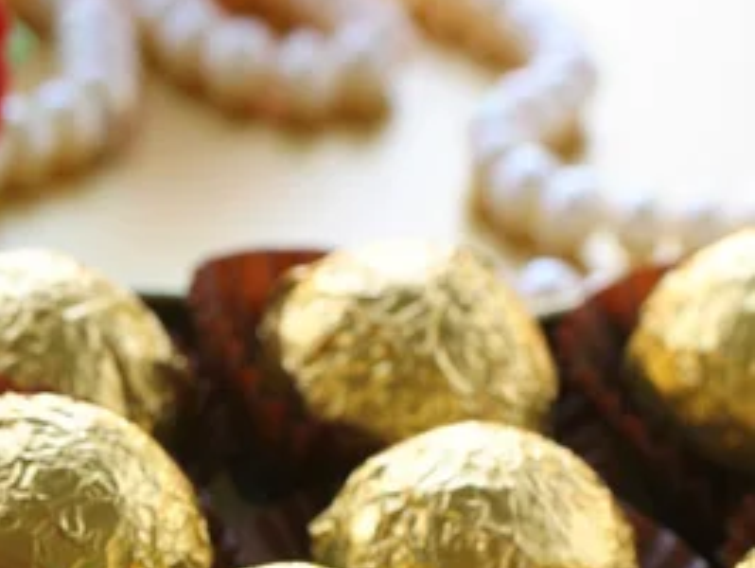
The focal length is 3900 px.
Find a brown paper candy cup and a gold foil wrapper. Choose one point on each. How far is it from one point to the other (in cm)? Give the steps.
Brown paper candy cup: at (256, 384), depth ≈ 40.1 cm
Gold foil wrapper: at (489, 543), depth ≈ 36.2 cm
Offset across the image ≈ 2.6 cm
Depth offset = 40.1 - 36.2 = 3.9 cm
Straight-line distance = sqrt(offset across the image^2 + depth offset^2) = sqrt(2.6^2 + 3.9^2) = 4.7 cm
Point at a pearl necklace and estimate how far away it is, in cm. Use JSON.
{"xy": [214, 24], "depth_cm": 51.1}
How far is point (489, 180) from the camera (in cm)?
47.8
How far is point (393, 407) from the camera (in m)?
0.390
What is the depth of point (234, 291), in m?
0.414
